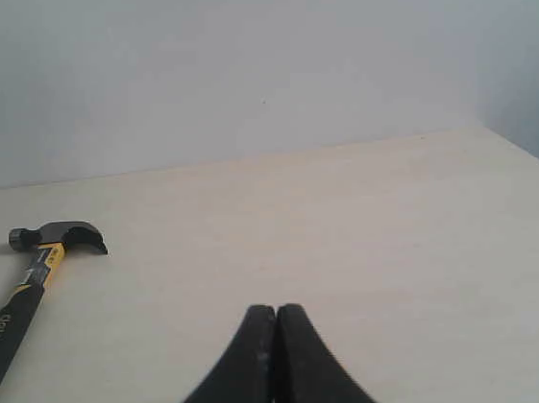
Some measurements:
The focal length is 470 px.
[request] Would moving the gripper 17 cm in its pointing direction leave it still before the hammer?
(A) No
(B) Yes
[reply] (B)
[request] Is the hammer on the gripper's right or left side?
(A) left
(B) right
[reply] (A)
